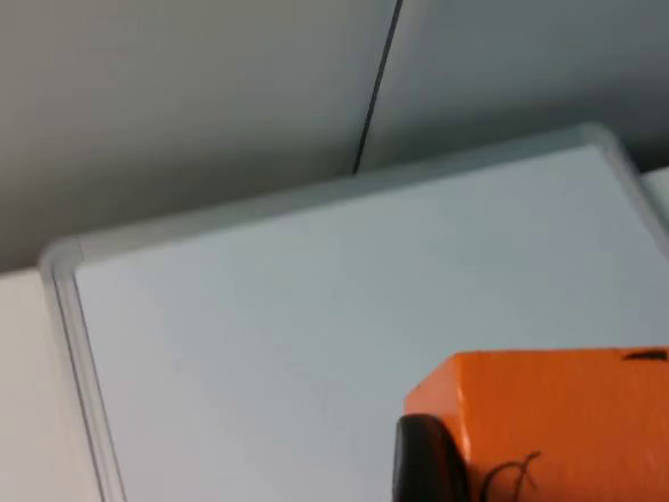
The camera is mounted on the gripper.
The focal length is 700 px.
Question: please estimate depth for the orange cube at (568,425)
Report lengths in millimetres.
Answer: 103

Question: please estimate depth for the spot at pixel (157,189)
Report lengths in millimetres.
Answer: 472

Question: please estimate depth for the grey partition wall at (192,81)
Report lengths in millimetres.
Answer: 399

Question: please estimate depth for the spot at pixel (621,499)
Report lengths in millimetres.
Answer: 99

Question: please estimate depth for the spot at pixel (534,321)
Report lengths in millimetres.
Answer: 440

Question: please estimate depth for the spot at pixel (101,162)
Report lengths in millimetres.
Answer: 435

